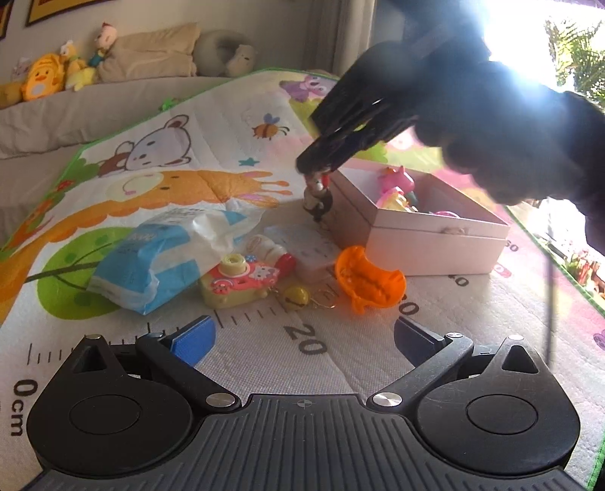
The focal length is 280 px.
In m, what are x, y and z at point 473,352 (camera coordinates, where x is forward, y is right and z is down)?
(0.081, 0.059, 0.036)

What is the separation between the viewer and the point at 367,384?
0.527ft

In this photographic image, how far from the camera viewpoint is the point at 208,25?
0.997 meters

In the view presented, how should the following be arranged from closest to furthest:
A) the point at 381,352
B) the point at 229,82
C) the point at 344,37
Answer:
1. the point at 381,352
2. the point at 229,82
3. the point at 344,37

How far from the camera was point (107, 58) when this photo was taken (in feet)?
2.692

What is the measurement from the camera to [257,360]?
0.164 metres

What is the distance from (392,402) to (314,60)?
52.09 inches

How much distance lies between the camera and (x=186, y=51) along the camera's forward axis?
37.89 inches

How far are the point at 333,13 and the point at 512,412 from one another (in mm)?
1236

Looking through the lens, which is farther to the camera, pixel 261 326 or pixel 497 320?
pixel 497 320

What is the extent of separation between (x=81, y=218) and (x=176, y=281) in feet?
0.729

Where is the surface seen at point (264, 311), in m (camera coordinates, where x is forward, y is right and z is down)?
(0.204, -0.029, 0.045)

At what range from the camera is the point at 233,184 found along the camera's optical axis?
42.7 centimetres

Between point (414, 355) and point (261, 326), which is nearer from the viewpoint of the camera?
point (414, 355)

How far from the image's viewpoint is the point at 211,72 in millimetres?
1037

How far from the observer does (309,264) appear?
23.6cm

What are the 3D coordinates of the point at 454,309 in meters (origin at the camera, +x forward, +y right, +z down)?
(0.237, 0.143, 0.056)

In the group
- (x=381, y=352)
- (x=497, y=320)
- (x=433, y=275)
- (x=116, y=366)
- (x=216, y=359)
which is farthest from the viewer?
(x=433, y=275)

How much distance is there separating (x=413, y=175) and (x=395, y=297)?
291 millimetres

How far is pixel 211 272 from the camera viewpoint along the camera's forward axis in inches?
8.02

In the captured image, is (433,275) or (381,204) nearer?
(433,275)

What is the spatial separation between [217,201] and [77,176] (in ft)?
1.607

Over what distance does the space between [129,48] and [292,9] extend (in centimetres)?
82.3
